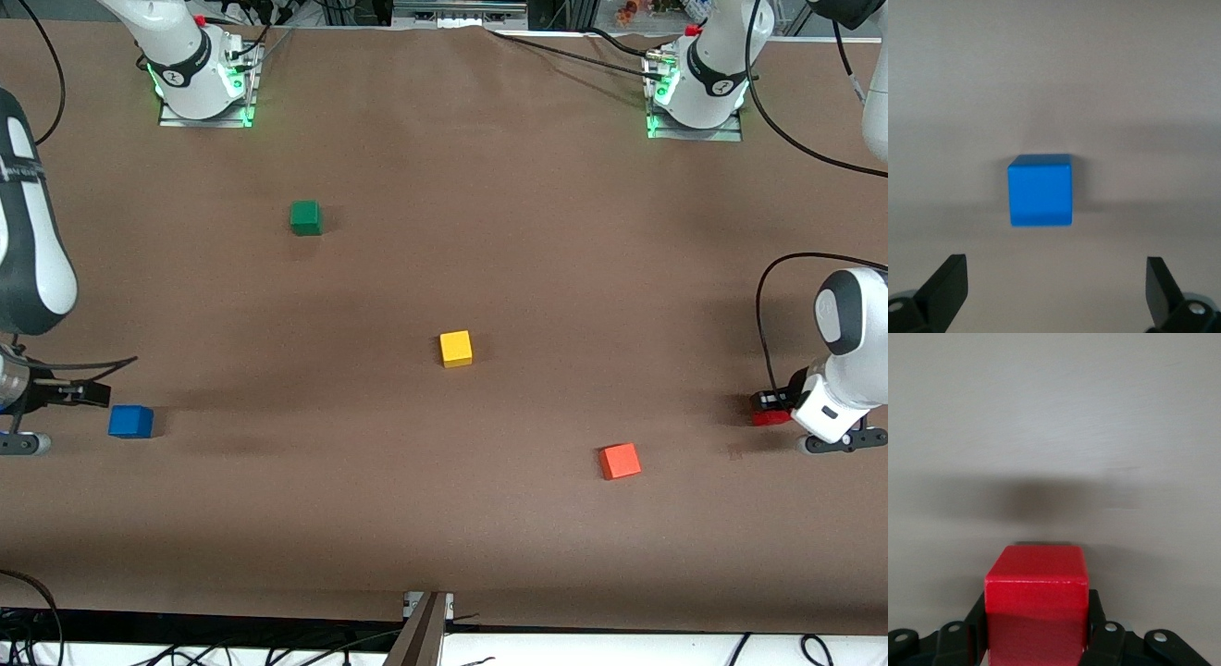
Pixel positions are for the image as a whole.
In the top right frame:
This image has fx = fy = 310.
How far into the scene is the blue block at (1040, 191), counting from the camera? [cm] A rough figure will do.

24 cm.

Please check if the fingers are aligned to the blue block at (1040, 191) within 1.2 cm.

No.

